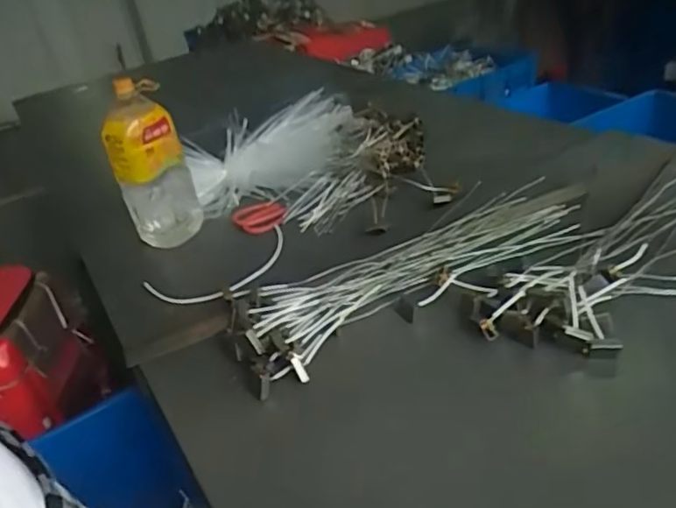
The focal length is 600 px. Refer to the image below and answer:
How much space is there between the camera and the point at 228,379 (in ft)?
2.523

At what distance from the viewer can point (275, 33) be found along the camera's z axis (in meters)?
2.493

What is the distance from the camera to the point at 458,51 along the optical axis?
2750 millimetres

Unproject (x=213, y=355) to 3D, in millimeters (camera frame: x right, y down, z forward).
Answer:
(-170, 138, 819)

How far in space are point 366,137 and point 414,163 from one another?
116mm

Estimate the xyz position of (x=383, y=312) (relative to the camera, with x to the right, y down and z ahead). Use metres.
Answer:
(0.062, 0.079, 0.814)

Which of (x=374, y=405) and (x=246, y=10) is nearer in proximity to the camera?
(x=374, y=405)

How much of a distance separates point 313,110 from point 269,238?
0.324m

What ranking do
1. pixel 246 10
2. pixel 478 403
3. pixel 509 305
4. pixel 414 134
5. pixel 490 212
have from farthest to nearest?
pixel 246 10 > pixel 414 134 > pixel 490 212 > pixel 509 305 > pixel 478 403

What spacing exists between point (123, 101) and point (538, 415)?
0.748 metres

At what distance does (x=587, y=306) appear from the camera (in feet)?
2.500

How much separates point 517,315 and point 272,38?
2038mm

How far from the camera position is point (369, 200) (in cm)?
107.6

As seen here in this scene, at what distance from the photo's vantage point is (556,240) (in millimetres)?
928

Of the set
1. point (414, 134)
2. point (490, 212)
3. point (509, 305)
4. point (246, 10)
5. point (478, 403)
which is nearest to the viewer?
point (478, 403)

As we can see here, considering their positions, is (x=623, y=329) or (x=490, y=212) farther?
(x=490, y=212)

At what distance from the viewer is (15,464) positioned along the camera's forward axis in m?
0.238

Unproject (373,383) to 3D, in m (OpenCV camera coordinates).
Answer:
(0.043, 0.156, 0.726)

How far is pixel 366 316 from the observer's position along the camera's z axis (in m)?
0.808

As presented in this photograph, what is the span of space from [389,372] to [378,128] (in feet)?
1.994

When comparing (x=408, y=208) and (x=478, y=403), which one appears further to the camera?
(x=408, y=208)

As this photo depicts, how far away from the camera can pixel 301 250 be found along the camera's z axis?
42.41 inches

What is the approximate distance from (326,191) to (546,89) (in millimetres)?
1859
